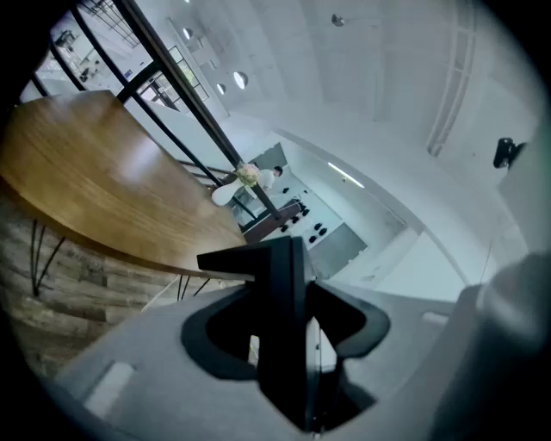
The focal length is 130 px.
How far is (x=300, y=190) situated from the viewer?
4.535m

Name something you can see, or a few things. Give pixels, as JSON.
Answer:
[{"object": "telephone", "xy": [285, 326]}]

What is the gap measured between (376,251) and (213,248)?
4.117 metres

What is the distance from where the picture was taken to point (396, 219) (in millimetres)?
3131

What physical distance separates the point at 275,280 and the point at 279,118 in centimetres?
395.0

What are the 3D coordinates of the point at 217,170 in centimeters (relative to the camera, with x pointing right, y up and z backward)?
(-125.8, 102.6, -243.2)

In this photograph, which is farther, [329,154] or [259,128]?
[259,128]

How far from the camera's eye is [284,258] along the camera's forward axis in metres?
0.091

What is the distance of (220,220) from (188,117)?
2.091 meters

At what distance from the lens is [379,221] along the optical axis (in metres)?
3.325

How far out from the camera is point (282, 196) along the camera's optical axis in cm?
466.2

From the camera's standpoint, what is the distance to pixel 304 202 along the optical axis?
4.430m

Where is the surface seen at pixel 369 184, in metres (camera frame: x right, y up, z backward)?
(1.367, 0.529, -1.686)

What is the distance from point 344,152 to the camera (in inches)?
74.01

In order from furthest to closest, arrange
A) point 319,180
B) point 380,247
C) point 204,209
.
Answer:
point 319,180 → point 380,247 → point 204,209

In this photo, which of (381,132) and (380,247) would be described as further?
(380,247)

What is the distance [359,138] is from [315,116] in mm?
1267

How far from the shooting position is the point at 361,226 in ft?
11.514
